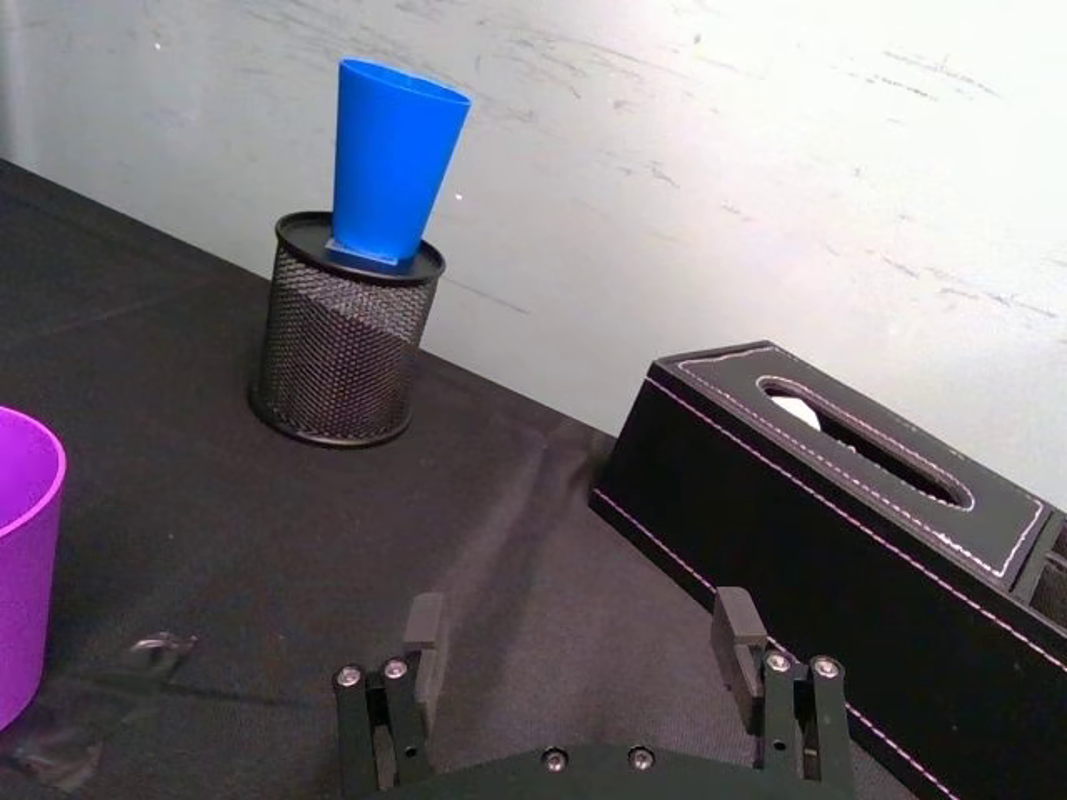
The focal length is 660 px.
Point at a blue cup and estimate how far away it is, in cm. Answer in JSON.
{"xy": [397, 120], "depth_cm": 29.1}
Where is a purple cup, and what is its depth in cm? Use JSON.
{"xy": [30, 450], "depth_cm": 18.0}
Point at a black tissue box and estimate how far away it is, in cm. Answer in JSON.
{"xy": [891, 557], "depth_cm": 26.0}
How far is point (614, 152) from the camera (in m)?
0.622
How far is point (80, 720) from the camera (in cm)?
19.4
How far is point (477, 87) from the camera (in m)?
0.643
